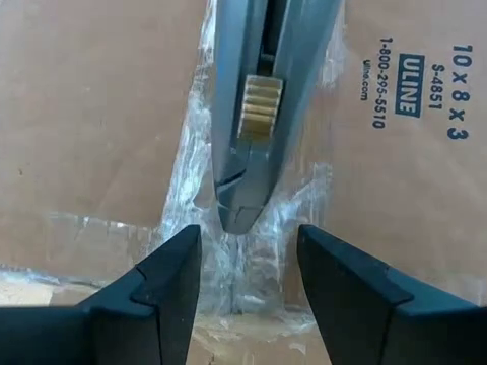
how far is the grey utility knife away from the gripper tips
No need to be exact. ~0.07 metres.
